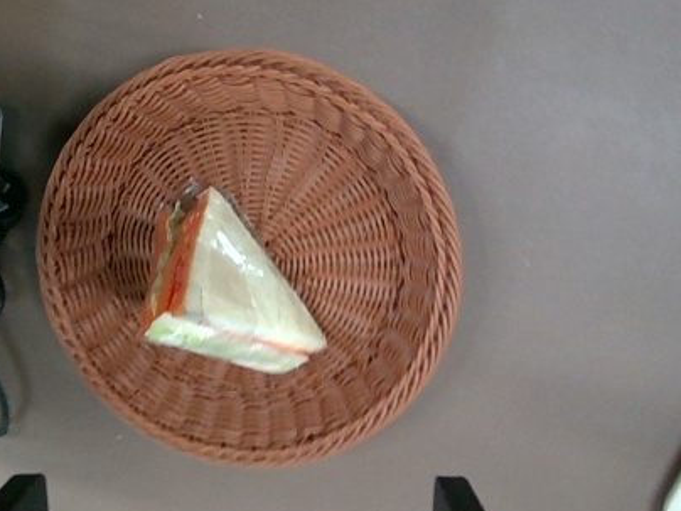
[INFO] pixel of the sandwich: (x=231, y=292)
